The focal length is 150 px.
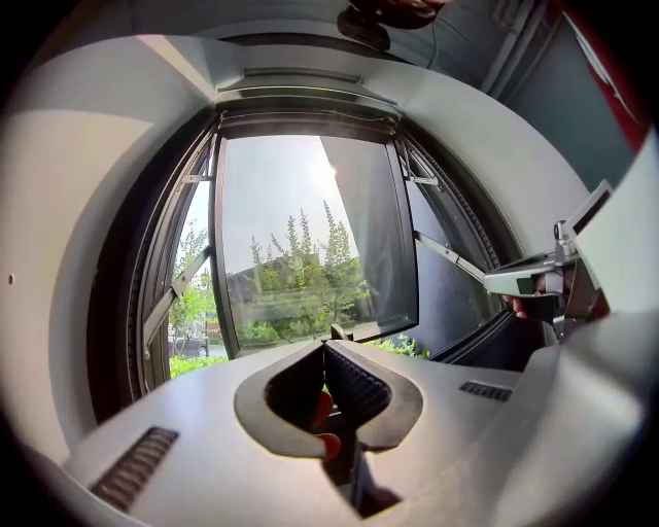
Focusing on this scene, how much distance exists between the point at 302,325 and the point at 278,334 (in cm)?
8.3

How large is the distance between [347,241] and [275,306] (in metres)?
0.32

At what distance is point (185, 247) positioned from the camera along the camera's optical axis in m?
0.29

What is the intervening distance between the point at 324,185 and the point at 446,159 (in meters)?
0.41

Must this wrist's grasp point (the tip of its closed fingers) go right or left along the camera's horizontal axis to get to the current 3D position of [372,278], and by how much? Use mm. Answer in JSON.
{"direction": "right", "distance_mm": 155}

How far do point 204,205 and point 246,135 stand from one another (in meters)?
0.31

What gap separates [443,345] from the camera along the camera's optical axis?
0.51 m

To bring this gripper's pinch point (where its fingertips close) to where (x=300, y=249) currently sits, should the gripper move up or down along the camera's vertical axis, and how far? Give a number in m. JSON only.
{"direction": "up", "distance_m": 0.098}

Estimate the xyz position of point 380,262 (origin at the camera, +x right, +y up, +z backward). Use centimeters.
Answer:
(19.8, 0.2, -56.6)

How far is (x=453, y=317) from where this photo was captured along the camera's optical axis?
1.546 feet

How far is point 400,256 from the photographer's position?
23.11 inches

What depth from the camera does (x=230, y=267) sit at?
43.1 cm

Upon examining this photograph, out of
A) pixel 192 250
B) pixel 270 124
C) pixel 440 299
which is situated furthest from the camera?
pixel 440 299

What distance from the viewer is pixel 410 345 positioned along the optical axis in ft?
2.21

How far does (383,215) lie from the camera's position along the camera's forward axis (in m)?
0.57

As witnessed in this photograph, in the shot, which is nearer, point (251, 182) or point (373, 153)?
point (251, 182)

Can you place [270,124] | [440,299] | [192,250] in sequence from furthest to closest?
[440,299]
[270,124]
[192,250]

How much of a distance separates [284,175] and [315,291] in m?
0.41

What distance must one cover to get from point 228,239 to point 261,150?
33.1 centimetres

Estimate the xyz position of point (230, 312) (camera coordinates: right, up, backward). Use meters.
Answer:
(-0.303, -0.152, -0.426)

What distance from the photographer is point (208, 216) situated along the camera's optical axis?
1.250ft

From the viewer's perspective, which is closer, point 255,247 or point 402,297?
point 255,247

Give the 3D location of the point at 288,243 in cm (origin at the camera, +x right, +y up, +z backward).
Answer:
(-12.3, 6.3, -48.1)

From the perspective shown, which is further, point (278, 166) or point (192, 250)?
point (278, 166)

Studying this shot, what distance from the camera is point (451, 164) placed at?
0.35 meters

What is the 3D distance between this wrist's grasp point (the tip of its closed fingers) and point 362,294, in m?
0.46

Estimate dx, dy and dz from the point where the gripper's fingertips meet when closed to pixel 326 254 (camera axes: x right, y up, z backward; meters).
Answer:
(-0.011, 0.082, -0.402)
